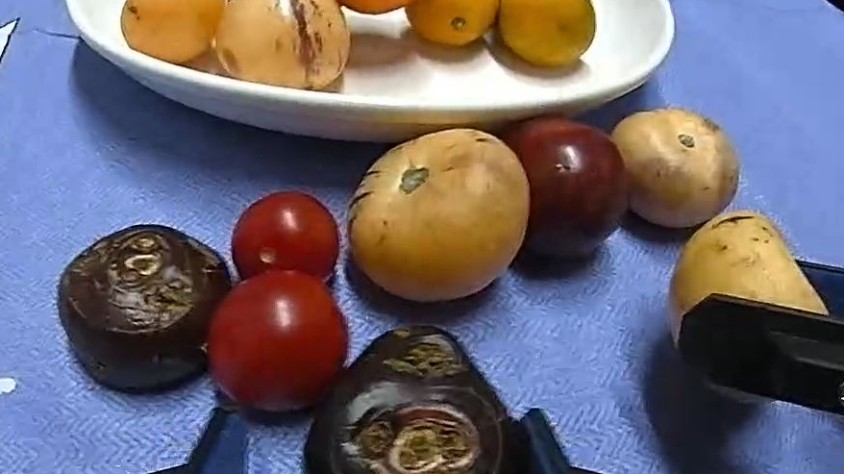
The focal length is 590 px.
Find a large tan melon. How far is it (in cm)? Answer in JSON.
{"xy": [441, 213], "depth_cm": 12.9}
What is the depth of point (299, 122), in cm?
15.8
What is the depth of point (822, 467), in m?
0.124
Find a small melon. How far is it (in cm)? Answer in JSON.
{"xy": [677, 165], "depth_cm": 15.8}
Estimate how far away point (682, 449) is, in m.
0.129
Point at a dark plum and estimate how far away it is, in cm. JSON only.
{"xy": [571, 185], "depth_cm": 14.2}
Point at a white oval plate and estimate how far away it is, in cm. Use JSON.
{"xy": [629, 40], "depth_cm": 21.6}
